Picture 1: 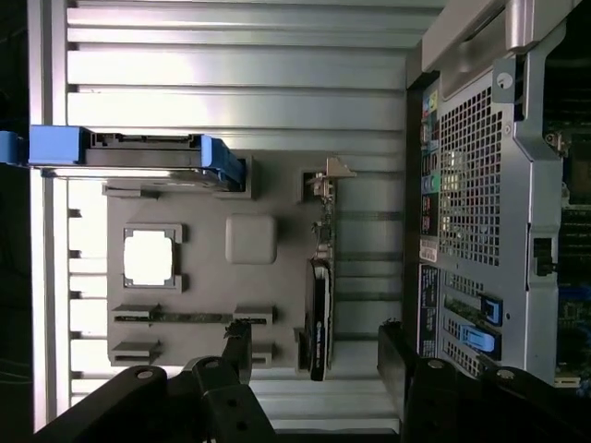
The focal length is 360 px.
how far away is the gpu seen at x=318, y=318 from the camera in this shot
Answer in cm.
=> 27.4
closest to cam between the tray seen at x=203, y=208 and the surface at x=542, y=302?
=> surface at x=542, y=302
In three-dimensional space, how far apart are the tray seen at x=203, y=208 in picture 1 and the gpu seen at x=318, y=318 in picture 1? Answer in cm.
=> 15.3
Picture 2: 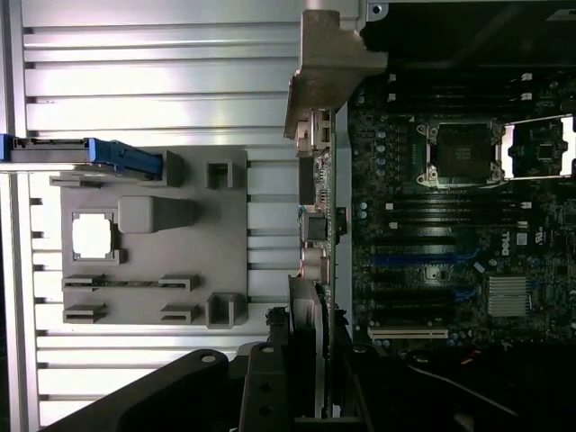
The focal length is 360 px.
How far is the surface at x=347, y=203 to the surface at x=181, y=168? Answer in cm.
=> 23.3
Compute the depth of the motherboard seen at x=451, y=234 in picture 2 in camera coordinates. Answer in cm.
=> 39.1
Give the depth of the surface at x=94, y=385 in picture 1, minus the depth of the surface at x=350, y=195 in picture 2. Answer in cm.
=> 11.3
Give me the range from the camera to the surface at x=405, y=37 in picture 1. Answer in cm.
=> 34.5
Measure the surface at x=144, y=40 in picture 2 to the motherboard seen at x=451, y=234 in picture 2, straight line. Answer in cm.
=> 41.5
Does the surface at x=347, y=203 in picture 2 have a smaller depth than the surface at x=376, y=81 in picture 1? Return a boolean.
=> true
